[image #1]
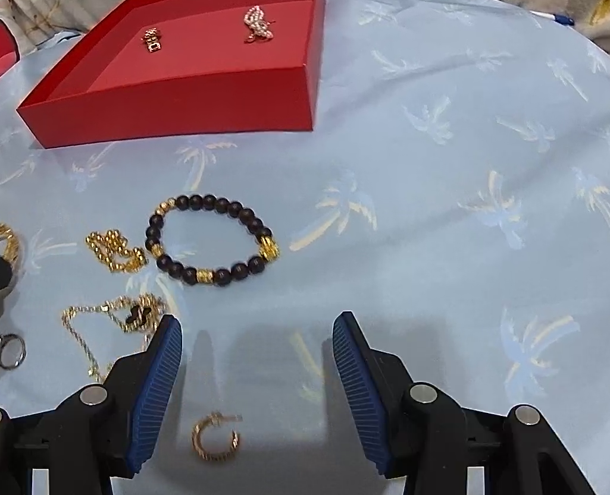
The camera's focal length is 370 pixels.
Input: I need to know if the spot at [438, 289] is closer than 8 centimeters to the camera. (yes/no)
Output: no
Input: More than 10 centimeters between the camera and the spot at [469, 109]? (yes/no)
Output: yes
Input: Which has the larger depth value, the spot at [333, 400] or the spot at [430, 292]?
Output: the spot at [430, 292]
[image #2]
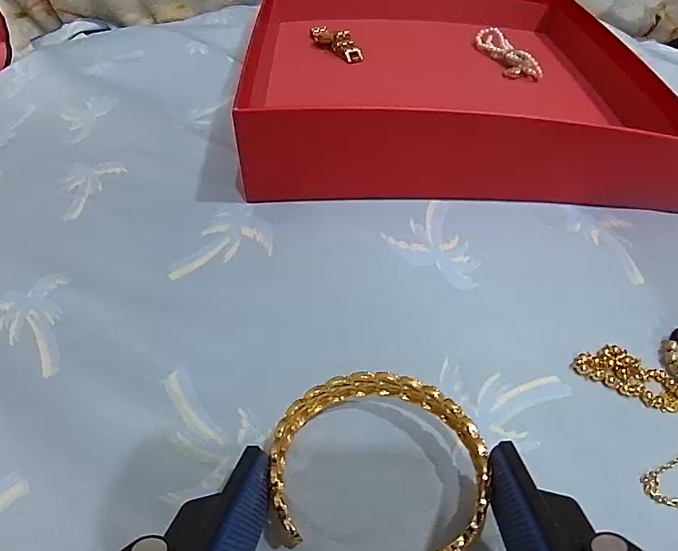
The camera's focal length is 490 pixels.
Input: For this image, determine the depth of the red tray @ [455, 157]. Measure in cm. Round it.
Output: 21 centimeters
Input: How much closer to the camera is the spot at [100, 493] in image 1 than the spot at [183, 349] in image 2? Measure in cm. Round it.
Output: 11 centimeters
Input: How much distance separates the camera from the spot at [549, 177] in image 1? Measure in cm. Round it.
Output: 19 centimeters
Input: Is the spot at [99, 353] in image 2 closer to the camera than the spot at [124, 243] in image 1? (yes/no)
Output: yes
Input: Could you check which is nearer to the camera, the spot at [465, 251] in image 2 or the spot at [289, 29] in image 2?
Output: the spot at [465, 251] in image 2
